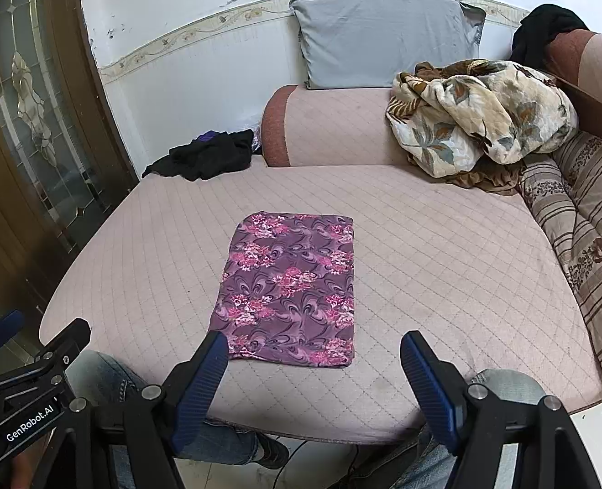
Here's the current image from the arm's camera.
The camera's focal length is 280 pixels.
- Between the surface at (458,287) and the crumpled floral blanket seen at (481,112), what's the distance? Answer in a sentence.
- They're about 43.6 centimeters apart.
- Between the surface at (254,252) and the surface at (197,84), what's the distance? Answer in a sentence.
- They're about 104.0 centimeters apart.
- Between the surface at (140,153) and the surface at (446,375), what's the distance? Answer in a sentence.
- They're about 173.1 centimeters apart.
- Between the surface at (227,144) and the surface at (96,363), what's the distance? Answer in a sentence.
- They're about 75.9 centimeters apart.
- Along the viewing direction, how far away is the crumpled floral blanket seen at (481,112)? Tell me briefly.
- 52.0 centimeters or so.
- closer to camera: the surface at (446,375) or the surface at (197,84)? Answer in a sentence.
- It's the surface at (446,375).
